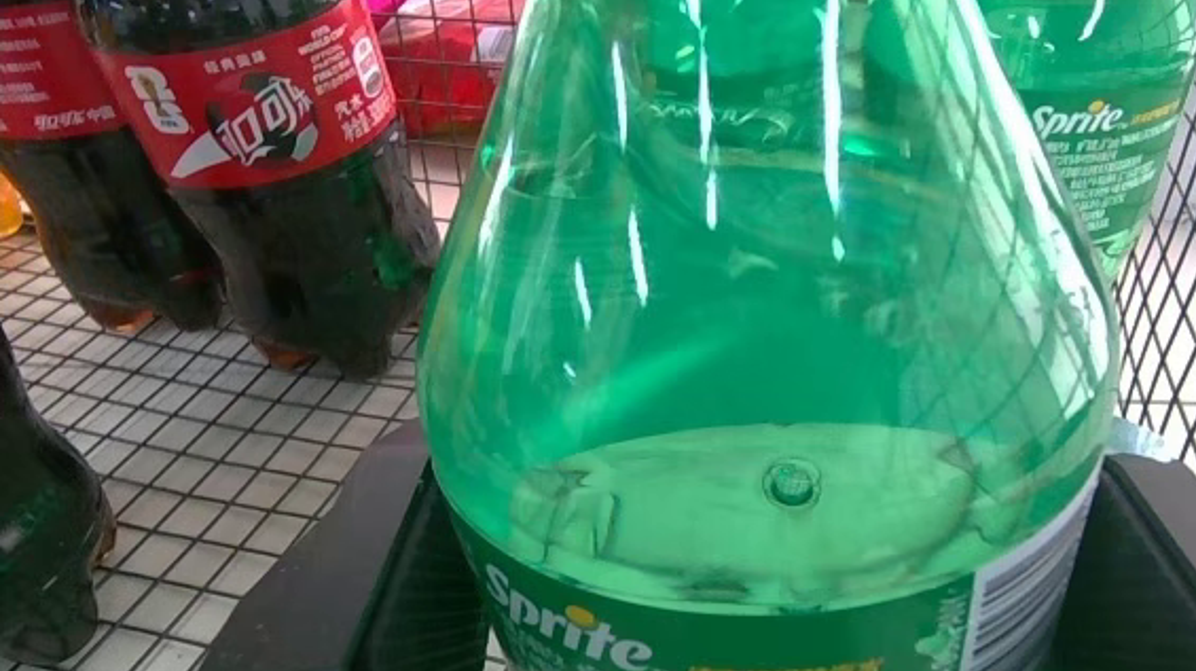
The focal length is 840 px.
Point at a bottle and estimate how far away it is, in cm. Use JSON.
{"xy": [712, 608], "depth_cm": 5.6}
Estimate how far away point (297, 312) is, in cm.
24.3
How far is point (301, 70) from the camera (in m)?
0.208
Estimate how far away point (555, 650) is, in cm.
6.3
